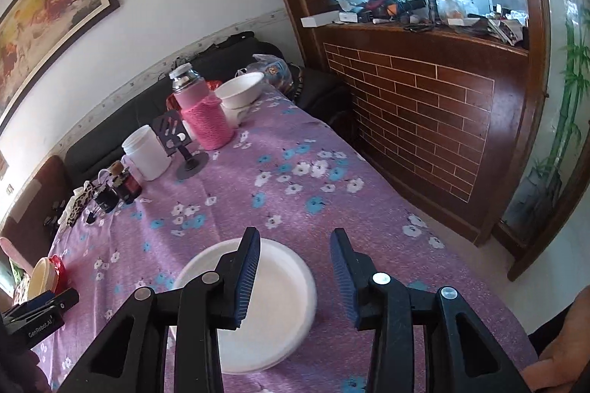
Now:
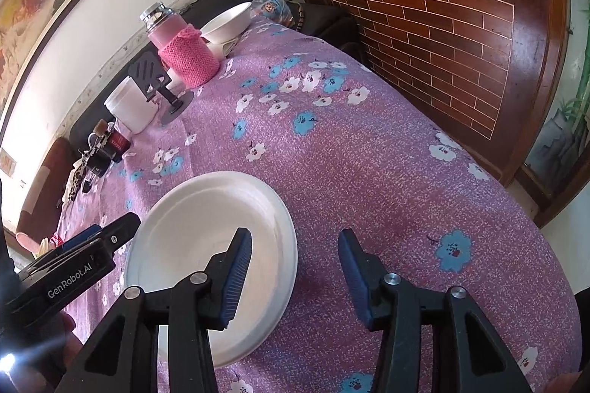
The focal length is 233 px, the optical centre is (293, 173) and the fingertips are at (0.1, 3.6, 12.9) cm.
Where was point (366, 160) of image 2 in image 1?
[359, 236]
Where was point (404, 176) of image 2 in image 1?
[384, 247]
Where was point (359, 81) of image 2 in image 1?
[356, 173]
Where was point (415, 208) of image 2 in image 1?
[390, 267]
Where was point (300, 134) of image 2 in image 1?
[311, 213]
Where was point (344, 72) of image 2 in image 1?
[345, 163]
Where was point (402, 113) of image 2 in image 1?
[386, 201]
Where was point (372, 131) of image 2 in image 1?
[364, 215]
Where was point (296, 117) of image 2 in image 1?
[308, 199]
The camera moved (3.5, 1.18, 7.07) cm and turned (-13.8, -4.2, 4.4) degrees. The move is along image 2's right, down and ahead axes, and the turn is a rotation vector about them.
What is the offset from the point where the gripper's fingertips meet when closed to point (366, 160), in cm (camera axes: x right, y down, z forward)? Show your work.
Match in image 1: (359, 236)
Lens distortion: too large to triangulate
Depth ≈ 15.3 cm
Right of the camera ≈ 5.0 cm
Down from the camera ≈ -0.9 cm
Offset = (right, down, depth) - fingertips = (5.0, -0.9, 15.3) - (0.1, 3.6, 12.9) = (4.9, -4.5, 2.4) cm
Between the fingers? no
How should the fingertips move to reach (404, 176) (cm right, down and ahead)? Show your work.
Match in image 1: (384, 247)
Lens distortion: small
Corrected for the turn = (384, 247) rotated by (13.8, 4.2, -4.4) degrees = (403, 182)
Parallax in y = 182 - 176 = 6 px, too small to triangulate
Depth ≈ 13.5 cm
Right of the camera ≈ 7.0 cm
Down from the camera ≈ 0.1 cm
Offset = (right, down, depth) - fingertips = (7.0, 0.1, 13.5) - (0.1, 3.6, 12.9) = (6.9, -3.5, 0.6) cm
Between the fingers? no
